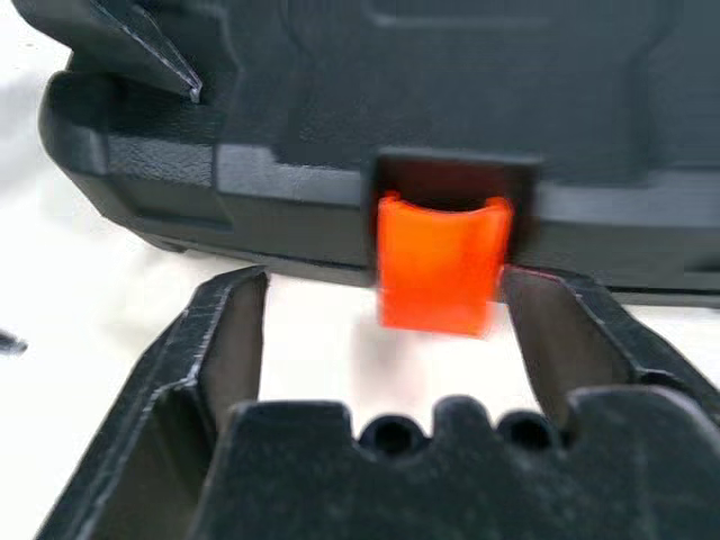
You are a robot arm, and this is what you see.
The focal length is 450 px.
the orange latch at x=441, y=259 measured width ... 1.2 inches
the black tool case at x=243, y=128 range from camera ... 4.5 inches
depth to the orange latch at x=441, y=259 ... 4.3 inches
